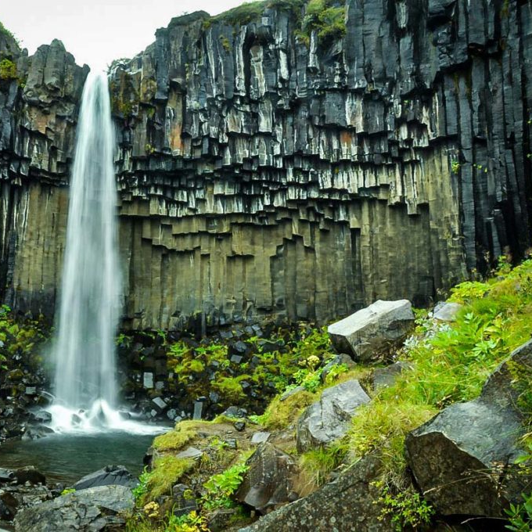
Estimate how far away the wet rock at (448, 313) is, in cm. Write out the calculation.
Opposite edges: (433, 309), (460, 309)
Real size ≈ 33.9 cm
Size in pixels = 460 - 433 = 27 px
Focal length ≈ 470 px
Depth = focal length · real size / size in pixels = 470 · 33.9 / 27 = 590.1 cm
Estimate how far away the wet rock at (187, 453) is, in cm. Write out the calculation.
Opposite edges: (177, 453), (202, 455)
Real size ≈ 33.1 cm
Size in pixels = √((202 - 177)² + (455 - 453)²) = 25 px
Depth = focal length · real size / size in pixels = 470 · 33.1 / 25 = 622.3 cm
